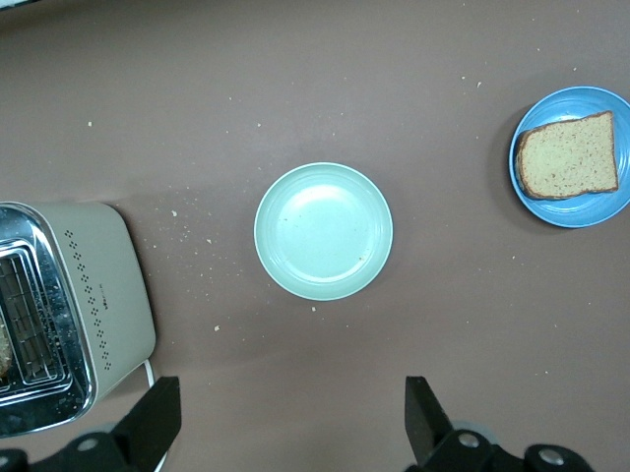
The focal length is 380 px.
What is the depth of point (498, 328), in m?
0.58
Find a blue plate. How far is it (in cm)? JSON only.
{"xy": [581, 214], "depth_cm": 55.3}
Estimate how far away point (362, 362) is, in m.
0.58
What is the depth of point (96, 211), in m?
0.50
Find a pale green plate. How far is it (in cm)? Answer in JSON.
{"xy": [324, 231], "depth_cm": 55.9}
